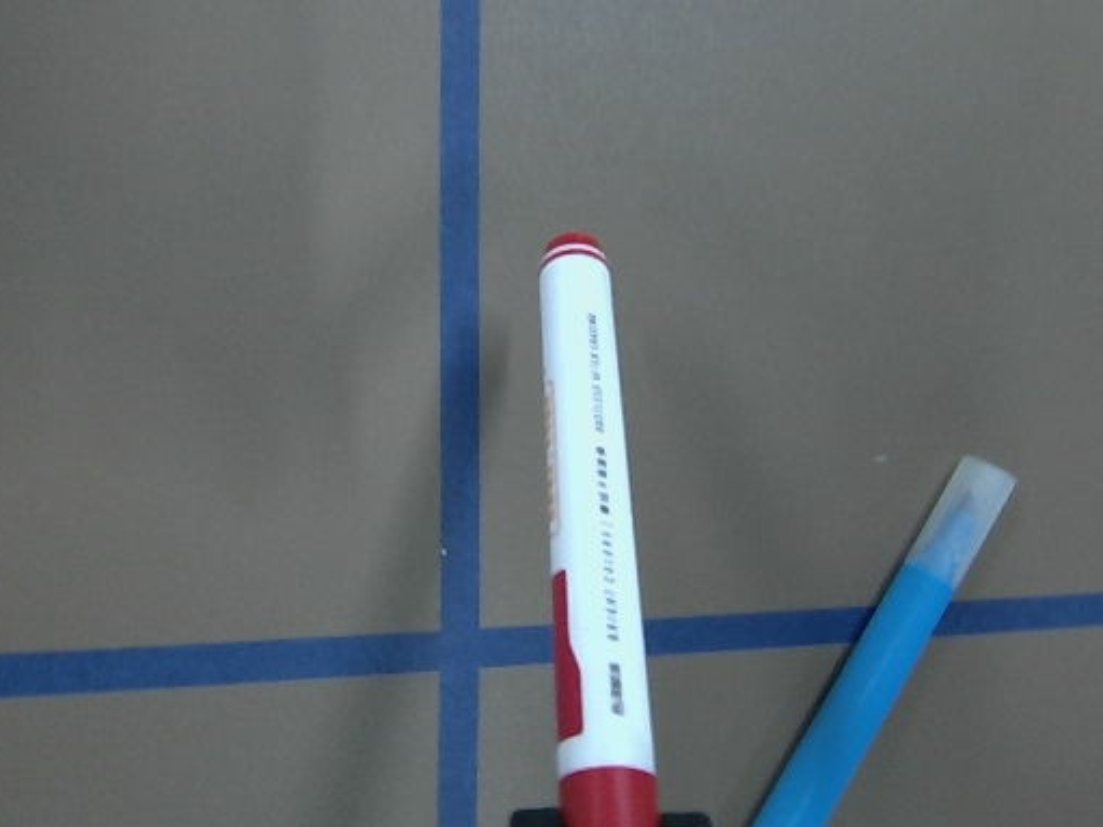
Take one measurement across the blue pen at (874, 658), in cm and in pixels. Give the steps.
Actual size ≈ 1.6 cm
Edges: (855, 647), (908, 677)
Apparent size = √((908 − 855)² + (677 − 647)²) = 61 px
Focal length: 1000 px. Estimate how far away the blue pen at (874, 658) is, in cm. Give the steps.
Distance = focal length × actual size / apparent size = 1000 × 1.6 / 61 = 26.2 cm
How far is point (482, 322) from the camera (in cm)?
25.4
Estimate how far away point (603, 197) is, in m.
0.263
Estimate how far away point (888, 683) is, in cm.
26.8
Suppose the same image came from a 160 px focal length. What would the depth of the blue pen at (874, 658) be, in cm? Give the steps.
Distance = focal length × actual size / apparent size = 160 × 1.6 / 61 = 4.2 cm
